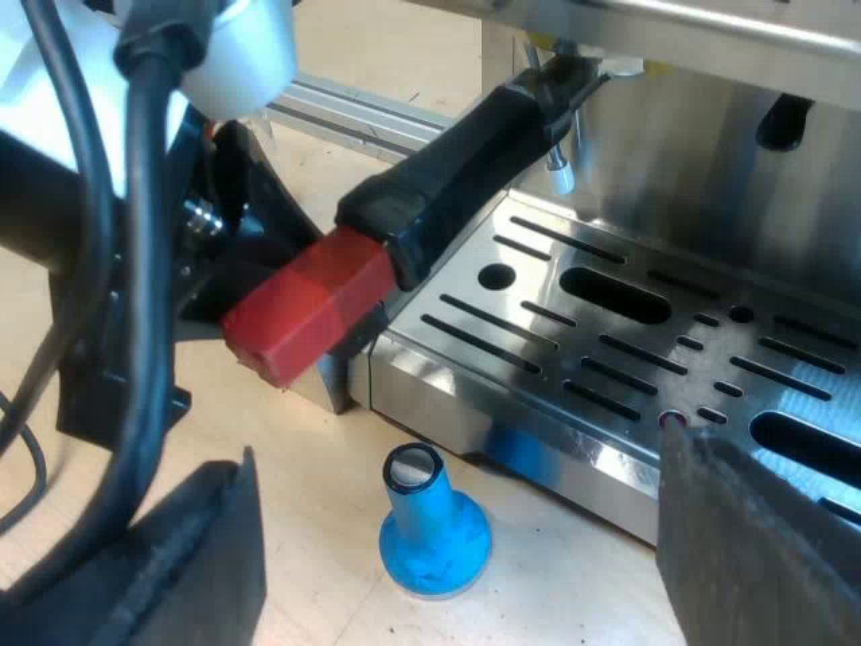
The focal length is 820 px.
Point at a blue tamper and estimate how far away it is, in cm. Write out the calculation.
Pixel: (435, 532)
Edges: (385, 520), (486, 520)
Size in pixels = 486 - 385 = 101 px
Physical size ~ 4.5 cm
Depth = focal length * physical size / size in pixels = 820 * 4.5 / 101 = 36.5 cm
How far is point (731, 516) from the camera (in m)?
0.09
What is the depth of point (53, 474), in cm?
43.9
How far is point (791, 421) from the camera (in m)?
0.33
